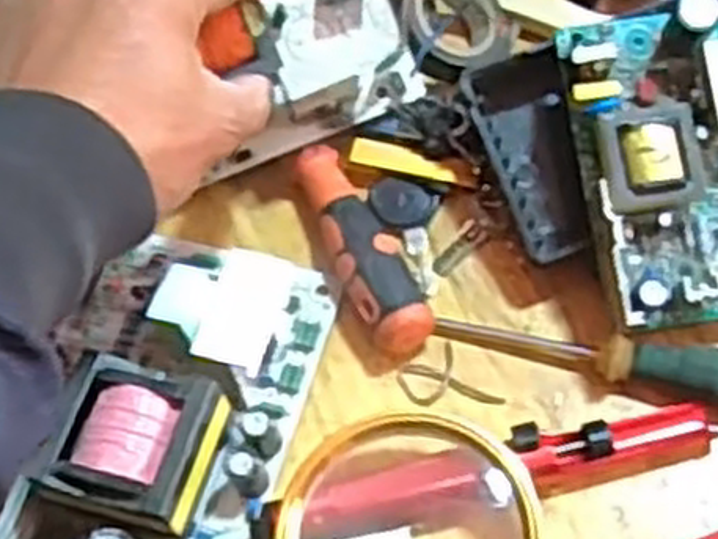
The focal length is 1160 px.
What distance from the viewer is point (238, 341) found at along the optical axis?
42.7cm

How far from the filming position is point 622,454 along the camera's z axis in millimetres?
424

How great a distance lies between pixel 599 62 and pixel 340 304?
0.14 m

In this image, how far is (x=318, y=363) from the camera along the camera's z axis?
1.524 feet

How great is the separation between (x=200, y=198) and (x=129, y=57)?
13.2 centimetres

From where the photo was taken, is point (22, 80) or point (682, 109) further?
point (682, 109)

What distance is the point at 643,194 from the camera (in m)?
0.43

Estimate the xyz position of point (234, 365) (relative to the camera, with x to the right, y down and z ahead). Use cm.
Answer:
(-4.4, 3.4, 42.1)

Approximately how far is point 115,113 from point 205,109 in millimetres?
36

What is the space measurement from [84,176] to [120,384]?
0.284 ft

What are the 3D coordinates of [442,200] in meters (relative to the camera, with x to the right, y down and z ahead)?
(0.035, -0.029, 0.490)

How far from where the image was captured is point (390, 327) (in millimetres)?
445

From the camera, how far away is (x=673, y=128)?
431 millimetres

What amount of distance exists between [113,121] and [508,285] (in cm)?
17.8

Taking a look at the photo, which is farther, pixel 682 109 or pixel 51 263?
pixel 682 109

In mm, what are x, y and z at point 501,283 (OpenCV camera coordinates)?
(59, 6, 474)

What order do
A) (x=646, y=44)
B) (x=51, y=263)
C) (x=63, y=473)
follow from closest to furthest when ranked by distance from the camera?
(x=51, y=263), (x=63, y=473), (x=646, y=44)

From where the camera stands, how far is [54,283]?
13.69 inches

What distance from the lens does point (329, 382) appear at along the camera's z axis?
18.20 inches

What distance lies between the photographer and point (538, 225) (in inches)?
18.19

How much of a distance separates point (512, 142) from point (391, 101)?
0.06 metres

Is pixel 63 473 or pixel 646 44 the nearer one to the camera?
pixel 63 473

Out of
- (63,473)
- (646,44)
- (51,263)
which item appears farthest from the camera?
(646,44)
